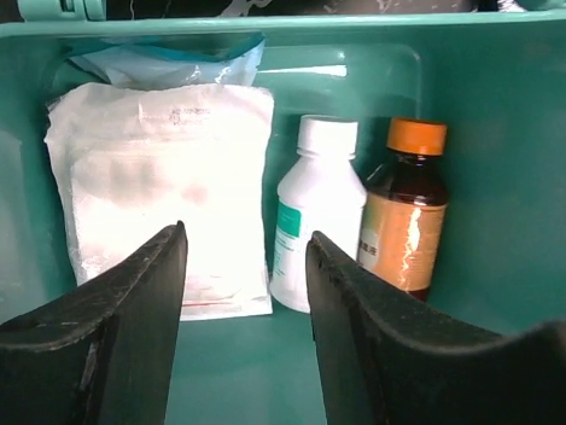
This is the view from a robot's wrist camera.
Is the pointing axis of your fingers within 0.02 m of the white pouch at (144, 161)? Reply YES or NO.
NO.
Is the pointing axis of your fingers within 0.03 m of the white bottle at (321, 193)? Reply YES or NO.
NO.
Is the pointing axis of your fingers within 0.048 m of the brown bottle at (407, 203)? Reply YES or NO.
NO.
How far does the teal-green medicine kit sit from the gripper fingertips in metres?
Around 0.140 m.
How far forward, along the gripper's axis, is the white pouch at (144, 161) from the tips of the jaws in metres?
Around 0.055 m.
